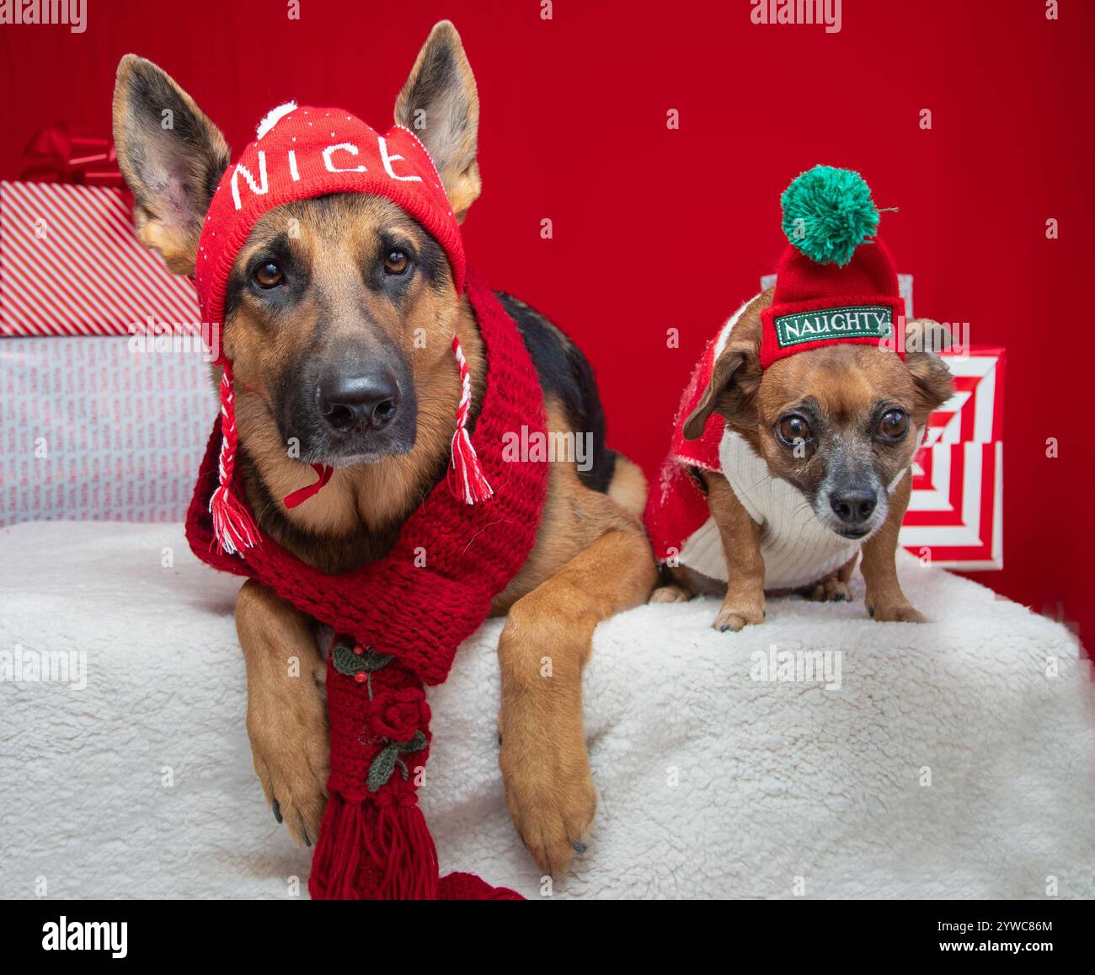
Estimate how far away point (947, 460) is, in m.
1.014
